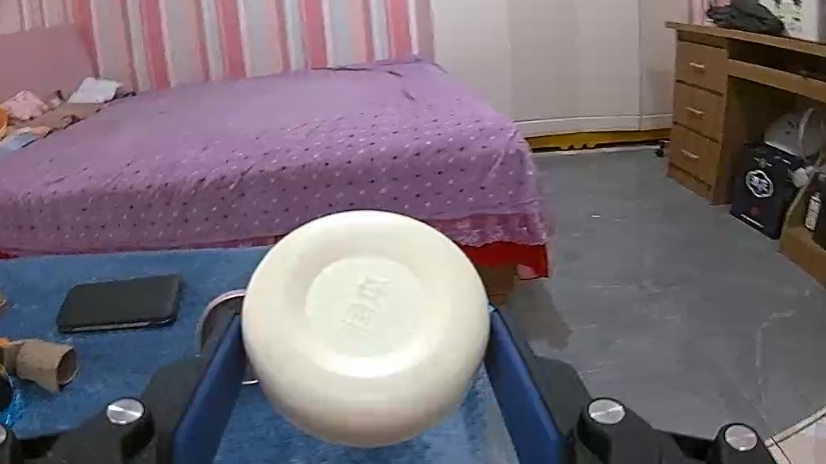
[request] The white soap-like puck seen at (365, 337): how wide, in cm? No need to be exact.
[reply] around 6 cm
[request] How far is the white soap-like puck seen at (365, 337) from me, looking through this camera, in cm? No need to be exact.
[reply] around 10 cm
